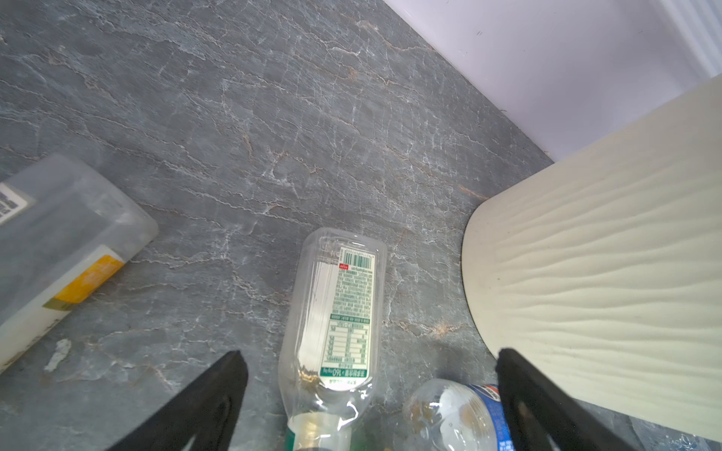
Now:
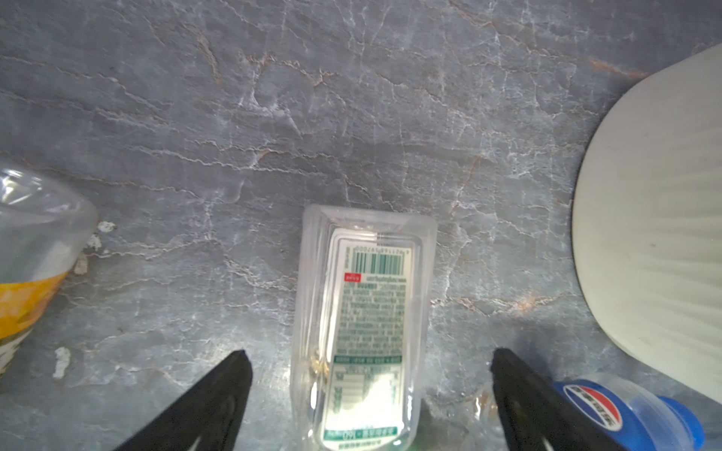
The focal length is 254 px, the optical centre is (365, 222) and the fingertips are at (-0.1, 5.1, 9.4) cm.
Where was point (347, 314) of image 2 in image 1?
[339, 288]
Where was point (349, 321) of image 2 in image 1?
[340, 292]
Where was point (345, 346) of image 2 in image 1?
[337, 308]
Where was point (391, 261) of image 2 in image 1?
[364, 260]
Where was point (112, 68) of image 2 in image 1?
[182, 140]
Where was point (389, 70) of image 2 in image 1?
[354, 172]
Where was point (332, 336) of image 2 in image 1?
[329, 302]
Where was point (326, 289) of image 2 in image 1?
[327, 272]
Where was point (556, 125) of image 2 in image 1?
[446, 217]
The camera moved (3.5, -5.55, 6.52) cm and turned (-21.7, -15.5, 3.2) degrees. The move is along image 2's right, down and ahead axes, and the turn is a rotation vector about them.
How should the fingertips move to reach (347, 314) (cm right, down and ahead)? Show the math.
In image 1: (339, 288)
Lens distortion: small
With the camera's turn undone = (339, 288) rotated by (21.7, 15.5, -3.2) degrees = (410, 189)
Parallax in y = 189 − 314 = -125 px
Pixels from centre = 189 − 222 = -33 px
Depth = (focal length × move down − pixels from centre × move ahead) / parallax = (254 × (-5.55) − (-33) × 6.52) / (-125) = (-1409.7 − (-215.16)) / (-125) = -1194.54 / (-125) = 9.6 cm
Right of the camera ≈ -0.7 cm
Down from the camera ≈ 3.3 cm
Offset = (right, down, depth) − fingertips = (-0.7, 3.3, 9.6) − (-0.1, 5.1, 9.4) = (-0.6, -1.8, 0.2) cm
Would the fingertips close on that exact spot? maybe
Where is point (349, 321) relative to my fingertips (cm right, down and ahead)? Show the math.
In image 1: (340, 292)
Lens distortion: small
With the camera's turn undone = (340, 292) rotated by (21.7, 15.5, -3.2) degrees = (411, 193)
Parallax in y = 193 − 321 = -128 px
Pixels from centre = 193 − 222 = -29 px
Depth = (focal length × move down − pixels from centre × move ahead) / parallax = (254 × (-5.55) − (-29) × 6.52) / (-128) = (-1409.7 − (-189.08)) / (-128) = -1220.62 / (-128) = 9.5 cm
Right of the camera ≈ -0.6 cm
Down from the camera ≈ 3.5 cm
Offset = (right, down, depth) − fingertips = (-0.6, 3.5, 9.5) − (-0.1, 5.1, 9.4) = (-0.5, -1.6, 0.1) cm
Would the fingertips close on that exact spot? maybe
